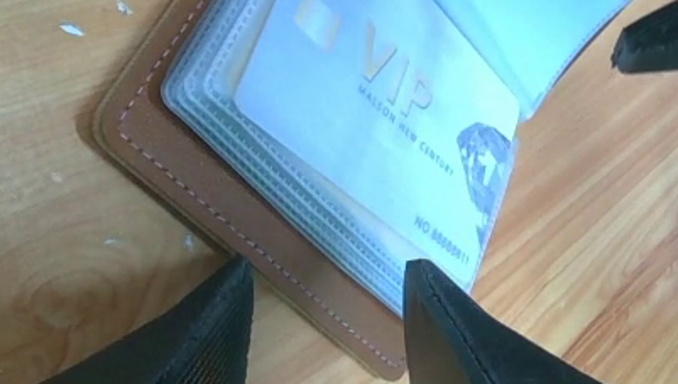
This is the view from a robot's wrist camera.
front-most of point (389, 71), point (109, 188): Point (109, 188).
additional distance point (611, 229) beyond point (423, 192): 4in.
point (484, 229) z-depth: 7in.
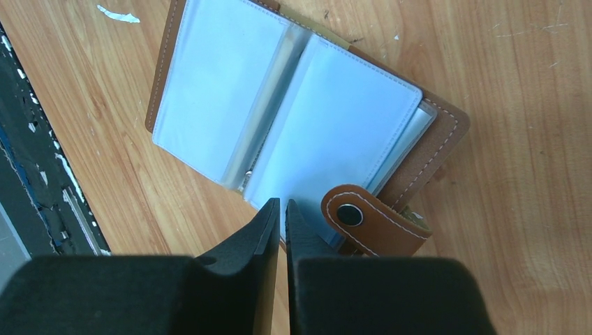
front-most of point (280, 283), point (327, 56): Point (327, 56).
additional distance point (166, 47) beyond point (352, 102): 2in.
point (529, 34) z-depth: 4in.
